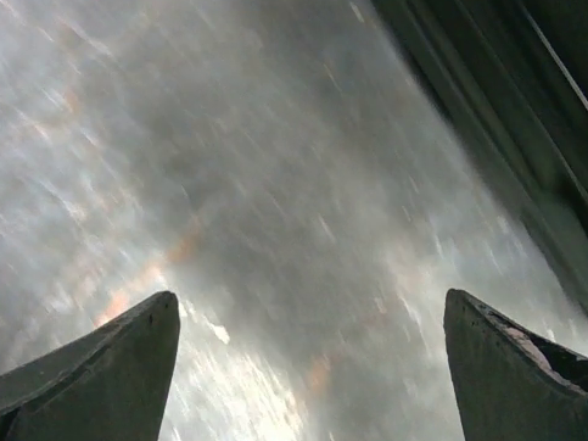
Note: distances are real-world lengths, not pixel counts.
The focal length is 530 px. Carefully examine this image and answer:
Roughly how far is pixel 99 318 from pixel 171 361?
0.15 metres

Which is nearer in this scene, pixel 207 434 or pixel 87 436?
pixel 87 436

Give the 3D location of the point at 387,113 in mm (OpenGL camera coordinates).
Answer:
(49, 55, -273)

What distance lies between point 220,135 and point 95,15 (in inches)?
3.23

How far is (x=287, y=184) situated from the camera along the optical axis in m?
0.27

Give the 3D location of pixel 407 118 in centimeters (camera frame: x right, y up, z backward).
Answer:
(5.9, 5.3, -27.5)

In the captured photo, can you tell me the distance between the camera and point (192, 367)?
0.909 feet

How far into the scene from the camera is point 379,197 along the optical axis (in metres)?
0.28

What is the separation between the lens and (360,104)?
0.893ft

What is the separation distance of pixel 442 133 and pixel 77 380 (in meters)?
0.23

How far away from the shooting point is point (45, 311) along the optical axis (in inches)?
10.60

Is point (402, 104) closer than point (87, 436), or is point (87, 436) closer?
point (87, 436)

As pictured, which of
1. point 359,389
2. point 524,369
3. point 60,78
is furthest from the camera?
point 359,389

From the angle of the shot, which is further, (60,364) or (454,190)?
(454,190)

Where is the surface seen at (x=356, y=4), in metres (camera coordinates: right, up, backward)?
(0.032, 0.109, -0.268)

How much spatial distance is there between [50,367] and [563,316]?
27.8 cm

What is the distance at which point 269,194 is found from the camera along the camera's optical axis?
273 millimetres

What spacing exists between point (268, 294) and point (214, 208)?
0.05m

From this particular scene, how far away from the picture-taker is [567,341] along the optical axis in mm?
291

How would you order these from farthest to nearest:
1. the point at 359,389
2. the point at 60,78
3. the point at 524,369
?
the point at 359,389
the point at 60,78
the point at 524,369

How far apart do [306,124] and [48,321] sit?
165 millimetres

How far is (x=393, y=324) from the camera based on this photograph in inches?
11.14

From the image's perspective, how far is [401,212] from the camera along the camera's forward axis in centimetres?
27.8
